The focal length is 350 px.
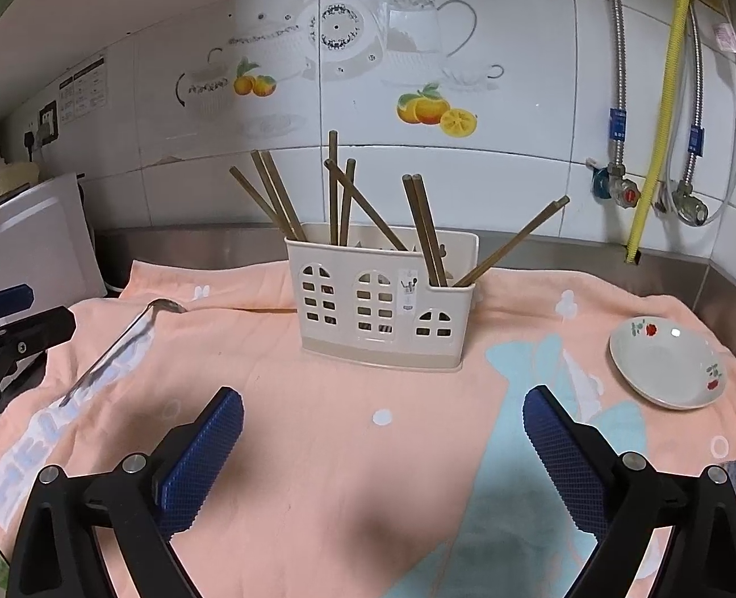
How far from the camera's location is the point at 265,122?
1.370ft

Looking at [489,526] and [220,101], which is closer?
[489,526]

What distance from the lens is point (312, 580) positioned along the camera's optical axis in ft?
0.61

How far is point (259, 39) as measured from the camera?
0.35m

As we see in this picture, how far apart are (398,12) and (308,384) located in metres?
0.46

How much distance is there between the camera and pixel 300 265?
357mm

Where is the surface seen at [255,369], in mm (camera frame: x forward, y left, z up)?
(384, 129, -81)

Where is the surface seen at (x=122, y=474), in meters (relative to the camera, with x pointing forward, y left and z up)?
(0.061, 0.059, -0.042)

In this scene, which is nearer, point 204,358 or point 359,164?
point 204,358

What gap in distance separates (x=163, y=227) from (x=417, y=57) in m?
0.47

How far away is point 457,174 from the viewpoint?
41.7 cm

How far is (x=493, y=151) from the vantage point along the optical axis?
395 mm

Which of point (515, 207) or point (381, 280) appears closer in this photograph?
point (381, 280)

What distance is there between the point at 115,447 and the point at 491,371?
426mm

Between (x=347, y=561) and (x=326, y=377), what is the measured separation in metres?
0.21

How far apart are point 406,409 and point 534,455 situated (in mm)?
135

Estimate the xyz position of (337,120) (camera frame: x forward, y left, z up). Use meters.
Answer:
(0.405, 0.041, 0.228)

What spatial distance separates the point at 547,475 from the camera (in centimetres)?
25.1

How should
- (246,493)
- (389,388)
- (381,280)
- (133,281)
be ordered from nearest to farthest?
(246,493) → (381,280) → (389,388) → (133,281)

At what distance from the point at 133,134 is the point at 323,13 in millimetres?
369

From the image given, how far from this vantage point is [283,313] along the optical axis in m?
0.49

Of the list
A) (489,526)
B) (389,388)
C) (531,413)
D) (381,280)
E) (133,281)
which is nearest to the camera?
(531,413)

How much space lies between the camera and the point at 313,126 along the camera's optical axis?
41.3cm
